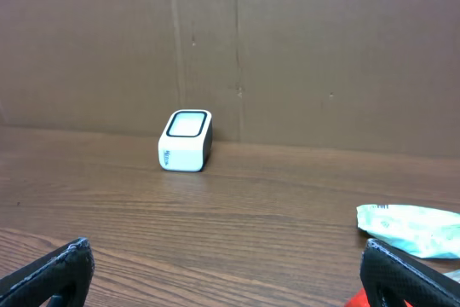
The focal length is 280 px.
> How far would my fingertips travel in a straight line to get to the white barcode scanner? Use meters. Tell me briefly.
Roughly 0.44 m.
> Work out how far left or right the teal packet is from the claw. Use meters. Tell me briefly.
Just about 0.24 m right.
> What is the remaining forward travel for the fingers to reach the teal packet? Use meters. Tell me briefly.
About 0.18 m along the axis.
